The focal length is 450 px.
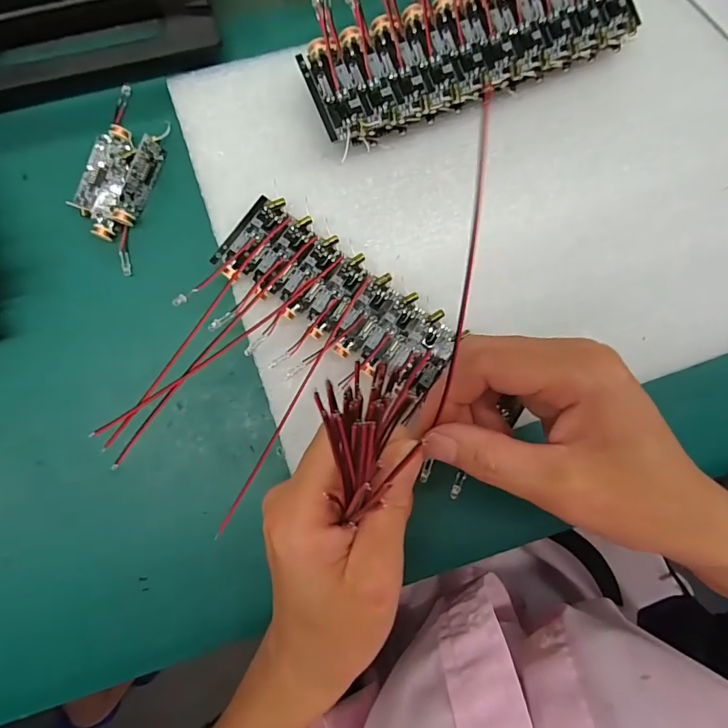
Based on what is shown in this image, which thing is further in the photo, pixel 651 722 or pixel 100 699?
pixel 100 699

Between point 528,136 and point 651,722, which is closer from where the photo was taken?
point 651,722

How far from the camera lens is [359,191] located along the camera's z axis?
22.5cm

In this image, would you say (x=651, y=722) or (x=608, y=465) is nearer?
(x=608, y=465)

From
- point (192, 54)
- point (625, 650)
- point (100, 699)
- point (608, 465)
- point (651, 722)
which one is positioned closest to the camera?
point (608, 465)

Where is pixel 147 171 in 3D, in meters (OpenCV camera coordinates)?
(-0.106, -0.095, 0.220)

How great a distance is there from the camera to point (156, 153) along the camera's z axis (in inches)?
8.72

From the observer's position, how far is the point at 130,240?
8.86 inches

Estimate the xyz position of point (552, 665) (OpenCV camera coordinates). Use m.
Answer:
(0.081, 0.128, 0.201)

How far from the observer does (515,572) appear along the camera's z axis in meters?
0.349

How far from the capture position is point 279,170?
22.3 centimetres

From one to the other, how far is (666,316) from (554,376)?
134mm

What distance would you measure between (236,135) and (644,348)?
0.234 meters

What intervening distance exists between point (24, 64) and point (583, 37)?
27.1 cm

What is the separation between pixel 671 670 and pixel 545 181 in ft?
0.740

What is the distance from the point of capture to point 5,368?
0.219 meters

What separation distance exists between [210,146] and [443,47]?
121mm

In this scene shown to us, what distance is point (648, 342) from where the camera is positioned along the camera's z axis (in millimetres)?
232

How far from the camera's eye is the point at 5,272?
209 mm

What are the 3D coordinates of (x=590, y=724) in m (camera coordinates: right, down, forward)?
(0.086, 0.135, 0.177)

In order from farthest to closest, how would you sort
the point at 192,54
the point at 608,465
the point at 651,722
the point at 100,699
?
the point at 100,699 → the point at 192,54 → the point at 651,722 → the point at 608,465

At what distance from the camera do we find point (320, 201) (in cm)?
22.3

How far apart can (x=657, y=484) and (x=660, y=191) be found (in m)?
0.177
